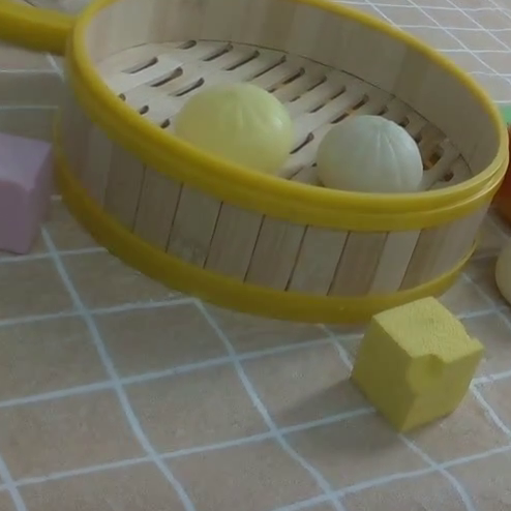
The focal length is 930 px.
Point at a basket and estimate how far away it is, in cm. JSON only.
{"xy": [289, 249], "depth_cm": 38.5}
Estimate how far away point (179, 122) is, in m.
0.426
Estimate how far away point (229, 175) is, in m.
0.368
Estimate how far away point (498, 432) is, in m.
0.385
